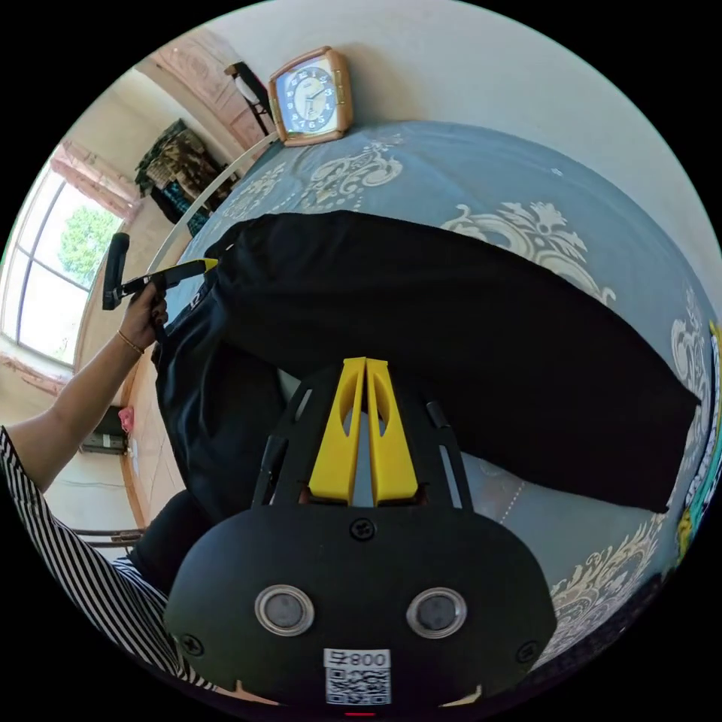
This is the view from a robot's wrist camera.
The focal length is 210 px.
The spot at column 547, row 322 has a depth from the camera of 5.9 inches.
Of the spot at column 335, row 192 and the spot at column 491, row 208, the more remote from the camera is the spot at column 335, row 192.
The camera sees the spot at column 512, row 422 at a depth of 5.8 inches.
